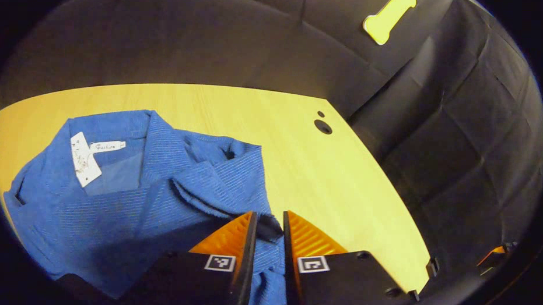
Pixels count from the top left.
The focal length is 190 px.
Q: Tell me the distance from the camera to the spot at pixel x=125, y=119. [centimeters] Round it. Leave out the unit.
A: 21
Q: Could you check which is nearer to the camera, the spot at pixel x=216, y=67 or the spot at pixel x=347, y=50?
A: spot at pixel x=216, y=67
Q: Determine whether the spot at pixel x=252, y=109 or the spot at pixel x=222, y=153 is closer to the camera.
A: spot at pixel x=222, y=153
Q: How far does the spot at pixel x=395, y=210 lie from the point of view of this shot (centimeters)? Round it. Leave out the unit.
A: 36
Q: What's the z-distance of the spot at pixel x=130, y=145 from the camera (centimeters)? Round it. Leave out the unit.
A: 21
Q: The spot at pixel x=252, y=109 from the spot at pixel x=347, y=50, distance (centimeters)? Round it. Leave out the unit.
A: 28
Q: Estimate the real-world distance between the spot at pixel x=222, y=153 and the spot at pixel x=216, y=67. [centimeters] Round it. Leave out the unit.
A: 19
